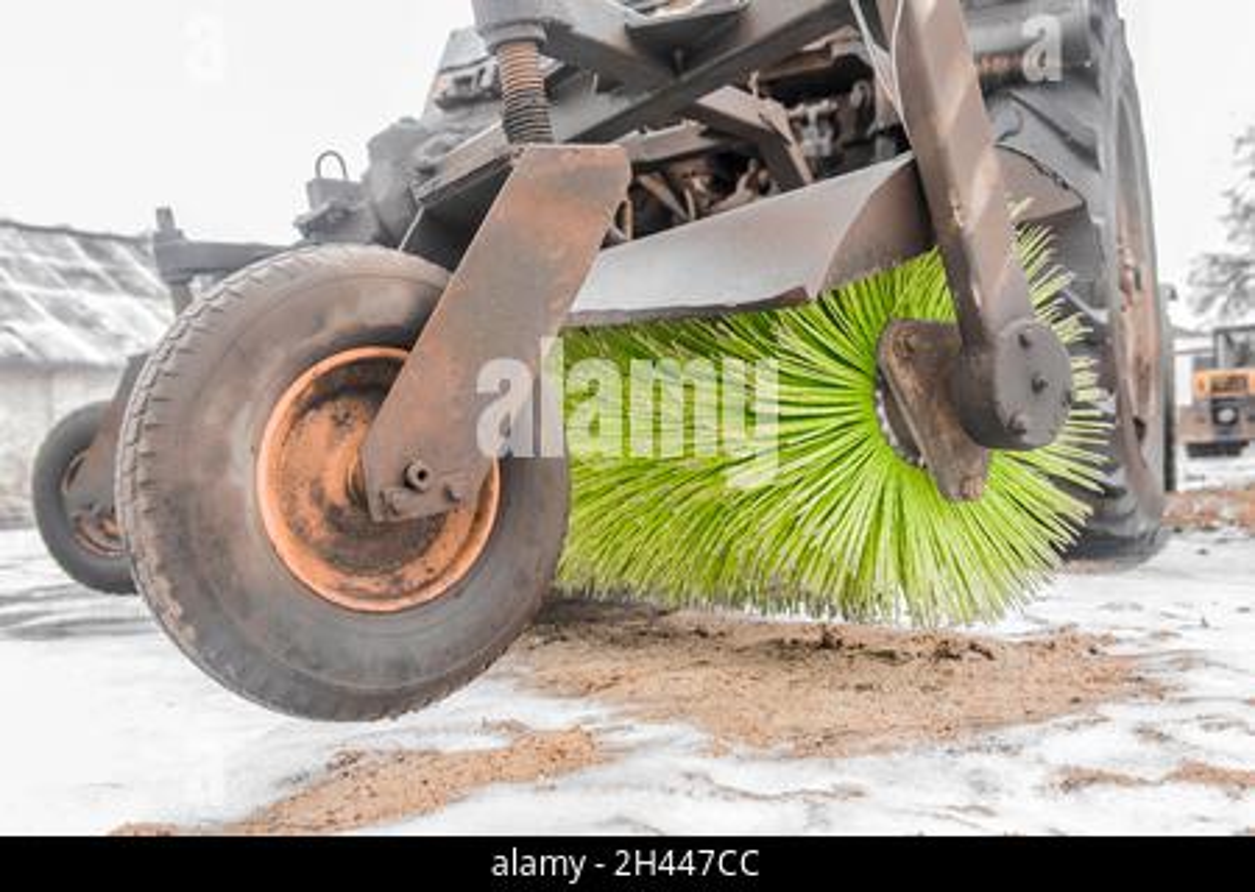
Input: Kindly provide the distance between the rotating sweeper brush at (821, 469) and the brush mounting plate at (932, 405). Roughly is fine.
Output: About 0.2 m.
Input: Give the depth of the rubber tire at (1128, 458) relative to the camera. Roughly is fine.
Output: About 3.4 m.
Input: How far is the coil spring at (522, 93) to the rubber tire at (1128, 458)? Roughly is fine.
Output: About 1.6 m.
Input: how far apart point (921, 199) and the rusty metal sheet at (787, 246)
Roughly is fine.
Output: About 0.2 m.
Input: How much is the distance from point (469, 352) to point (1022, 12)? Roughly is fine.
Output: About 1.8 m.
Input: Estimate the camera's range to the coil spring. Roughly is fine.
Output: About 2.4 m.
